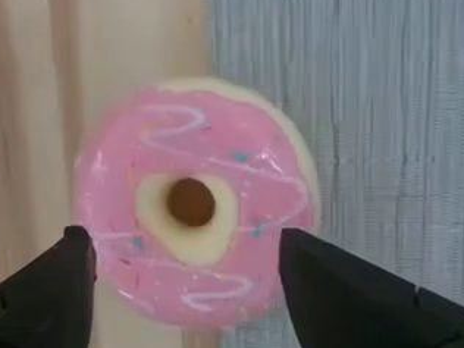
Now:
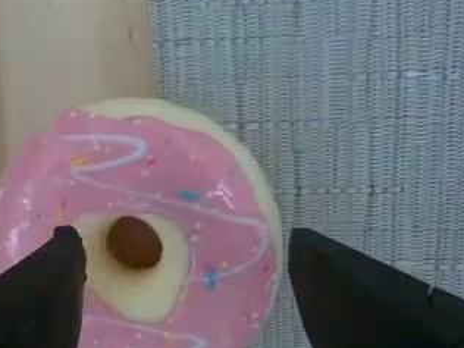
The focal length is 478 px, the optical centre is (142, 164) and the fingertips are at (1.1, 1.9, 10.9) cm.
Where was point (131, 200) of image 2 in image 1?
[190, 162]
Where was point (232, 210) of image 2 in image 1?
[276, 170]
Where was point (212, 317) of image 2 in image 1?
[258, 262]
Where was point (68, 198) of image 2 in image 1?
[137, 161]
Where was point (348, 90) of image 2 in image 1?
[384, 69]
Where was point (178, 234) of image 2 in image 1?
[229, 191]
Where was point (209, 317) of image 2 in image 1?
[255, 262]
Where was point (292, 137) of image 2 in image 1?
[333, 112]
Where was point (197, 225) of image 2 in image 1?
[246, 183]
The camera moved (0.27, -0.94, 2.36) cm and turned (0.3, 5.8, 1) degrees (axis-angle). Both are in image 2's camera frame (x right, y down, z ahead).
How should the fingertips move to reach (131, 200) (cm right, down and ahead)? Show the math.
Match in image 1: (190, 162)
Lens distortion: small
Without the rotation = (190, 162) rotated by (-0.3, -5.8, -1) degrees = (141, 164)
Disparity in y = 164 - 200 = -36 px
Pixels from centre = 164 - 164 = 0 px
Depth = (focal length * move down - pixels from centre * move ahead) / disparity = (478 * (-0.94) - 0 * 2.36) / (-36) = (-449.32 - 0) / (-36) = -449.32 / (-36) = 12.5 cm
Right of the camera = (x - centre x) * depth / focal length = (131 - 142) * 12.5 / 478 = -0.3 cm
Down from the camera = (y - centre y) * depth / focal length = (200 - 164) * 12.5 / 478 = 0.9 cm
From the fingertips = (right, down, depth) - fingertips = (-0.3, 0.9, 12.5) - (1.1, 1.9, 10.9) = (-1.4, -1.0, 1.6) cm
If I closed now, would that point be between the fingertips? no
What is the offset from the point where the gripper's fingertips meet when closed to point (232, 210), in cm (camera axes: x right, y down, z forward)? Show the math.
Match in image 1: (276, 170)
Lens distortion: small
Without the rotation = (276, 170) rotated by (-0.3, -5.8, -1) degrees = (225, 170)
Disparity in y = 170 - 210 = -40 px
Pixels from centre = 170 - 164 = 6 px
Depth = (focal length * move down - pixels from centre * move ahead) / disparity = (478 * (-0.94) - 6 * 2.36) / (-40) = (-449.32 - 14.16) / (-40) = -463.48 / (-40) = 11.6 cm
Right of the camera = (x - centre x) * depth / focal length = (232 - 142) * 11.6 / 478 = 2.2 cm
Down from the camera = (y - centre y) * depth / focal length = (210 - 164) * 11.6 / 478 = 1.1 cm
From the fingertips = (right, down, depth) - fingertips = (2.2, 1.1, 11.6) - (1.1, 1.9, 10.9) = (1.1, -0.8, 0.7) cm
If I closed now, would that point be between the fingertips? maybe
